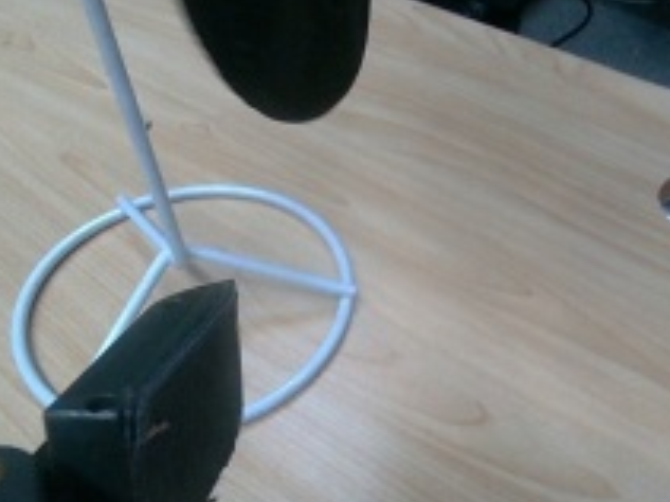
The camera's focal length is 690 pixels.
> Could you estimate how far the rack pole @ (115, 74) is from the camera? Use a full sentence.
The camera's distance to the rack pole @ (115, 74) comes out to 0.207 metres.
> Which is nearer to the camera, would you say: the surface at (481, 278) or the surface at (188, 74)? Use a full sentence.
In the comparison between the surface at (481, 278) and the surface at (188, 74), the closer to the camera is the surface at (481, 278).
> Tell me how far it is between the surface at (481, 278) and the surface at (52, 306). Use a full sentence.
The estimated distance from the surface at (52, 306) to the surface at (481, 278) is 0.180 metres.
